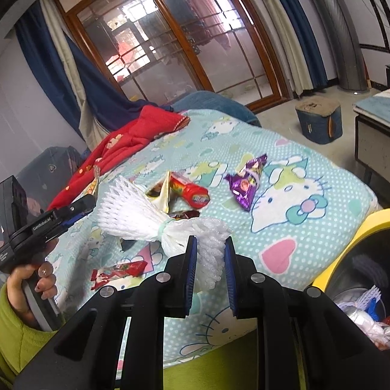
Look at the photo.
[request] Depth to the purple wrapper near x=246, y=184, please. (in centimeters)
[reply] 21.8 cm
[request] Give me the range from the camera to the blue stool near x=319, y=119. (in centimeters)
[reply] 87.2 cm
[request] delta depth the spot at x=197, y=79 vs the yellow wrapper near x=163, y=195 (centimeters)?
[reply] 130.5 cm
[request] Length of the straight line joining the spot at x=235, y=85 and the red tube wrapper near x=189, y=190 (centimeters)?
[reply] 191.7 cm
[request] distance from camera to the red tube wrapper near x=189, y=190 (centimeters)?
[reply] 24.4 cm
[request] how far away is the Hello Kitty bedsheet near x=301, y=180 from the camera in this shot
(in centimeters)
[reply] 19.5 cm
